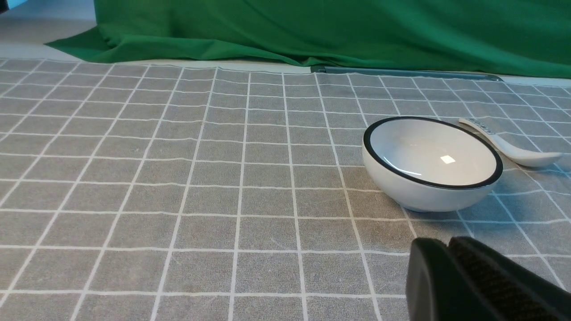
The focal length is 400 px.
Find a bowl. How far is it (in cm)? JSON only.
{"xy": [433, 165], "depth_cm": 36.8}
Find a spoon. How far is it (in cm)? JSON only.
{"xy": [530, 158], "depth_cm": 41.4}
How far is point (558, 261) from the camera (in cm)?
31.5
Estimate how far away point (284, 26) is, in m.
0.594
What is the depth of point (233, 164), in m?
0.390
